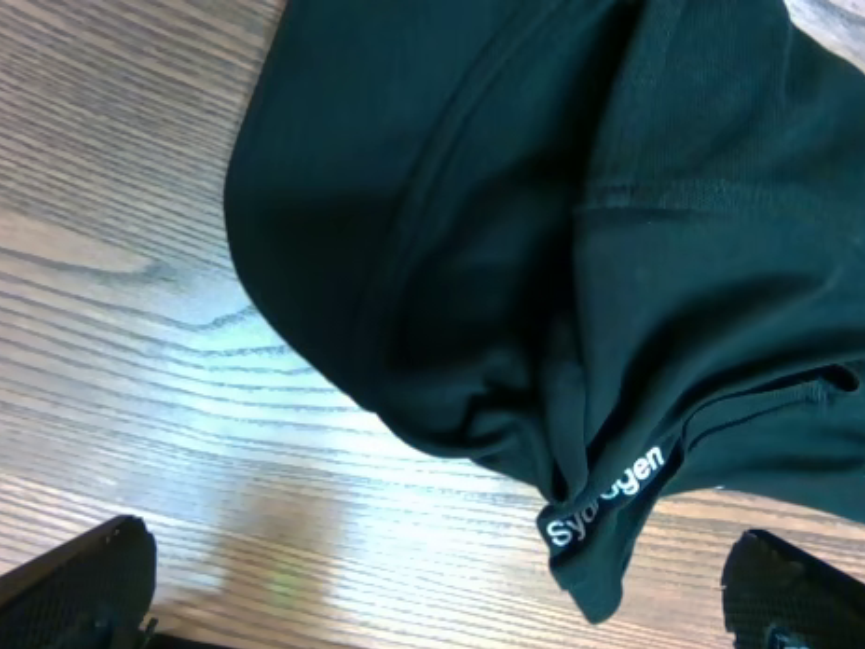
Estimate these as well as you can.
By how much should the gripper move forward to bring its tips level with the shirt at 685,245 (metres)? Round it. 0.11 m.
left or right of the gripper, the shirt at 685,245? Right.
